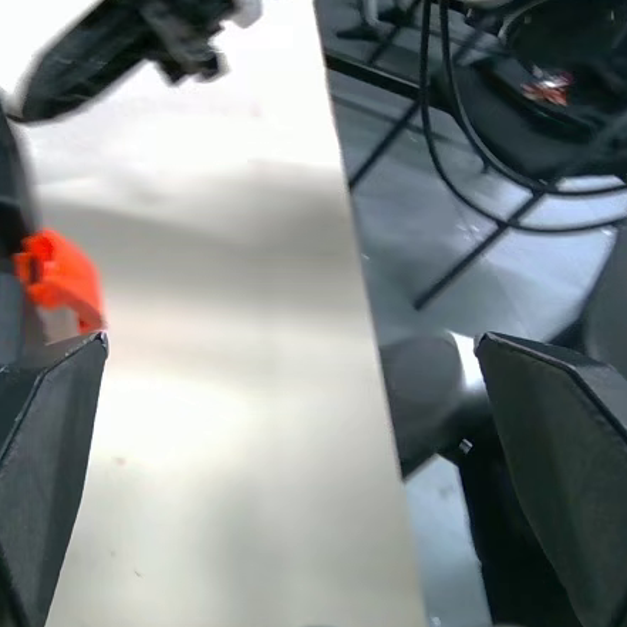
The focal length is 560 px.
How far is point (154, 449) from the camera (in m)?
0.212
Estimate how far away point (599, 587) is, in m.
0.070
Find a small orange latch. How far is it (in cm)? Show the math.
Location: (56, 270)
Endpoints: (22, 251), (101, 305)
Apparent size = sqrt((101 - 22)^2 + (305 - 251)^2) = 96 px
Real size: about 3.3 cm
Distance from the camera = focal length * real size / apparent size = 560 * 3.3 / 96 = 19.2 cm
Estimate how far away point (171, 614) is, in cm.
17.8
